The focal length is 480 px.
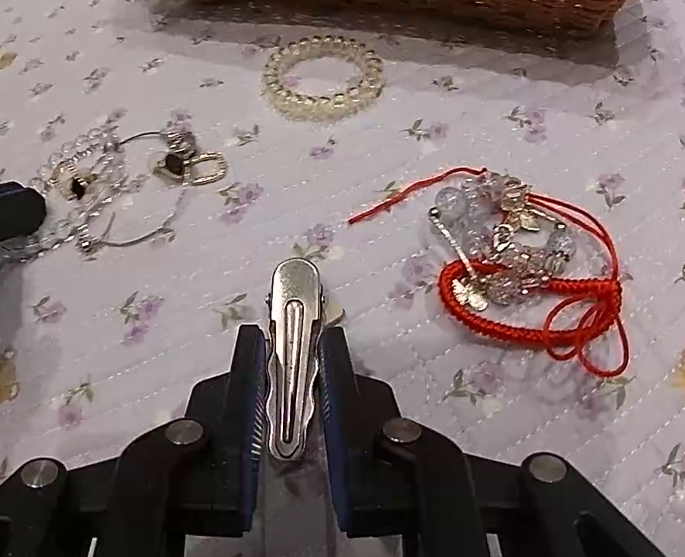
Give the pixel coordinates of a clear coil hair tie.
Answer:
(322, 77)

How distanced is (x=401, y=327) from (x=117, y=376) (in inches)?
3.44

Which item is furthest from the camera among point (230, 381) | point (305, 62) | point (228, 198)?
point (305, 62)

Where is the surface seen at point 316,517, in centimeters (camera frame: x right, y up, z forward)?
(-0.5, -6.1, 11.0)

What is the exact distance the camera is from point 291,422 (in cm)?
11.7

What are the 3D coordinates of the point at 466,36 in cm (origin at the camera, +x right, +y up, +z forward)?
(6.0, 10.9, 19.4)

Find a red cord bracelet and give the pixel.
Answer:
[519,336]

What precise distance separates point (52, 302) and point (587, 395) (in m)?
0.176

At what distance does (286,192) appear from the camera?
164mm

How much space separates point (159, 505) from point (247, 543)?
5.4 cm

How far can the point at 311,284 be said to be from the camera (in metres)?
0.135

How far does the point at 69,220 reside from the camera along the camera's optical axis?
16.6 cm

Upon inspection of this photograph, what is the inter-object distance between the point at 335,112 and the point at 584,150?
9.8 cm

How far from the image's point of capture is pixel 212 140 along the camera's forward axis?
0.179 m

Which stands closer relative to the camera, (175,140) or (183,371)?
(183,371)

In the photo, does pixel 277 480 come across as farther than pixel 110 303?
No

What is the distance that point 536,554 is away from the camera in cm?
6.2

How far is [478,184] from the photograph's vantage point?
6.10 inches

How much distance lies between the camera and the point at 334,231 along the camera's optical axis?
154 mm

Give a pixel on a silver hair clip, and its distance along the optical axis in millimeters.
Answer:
(294, 354), 124 millimeters
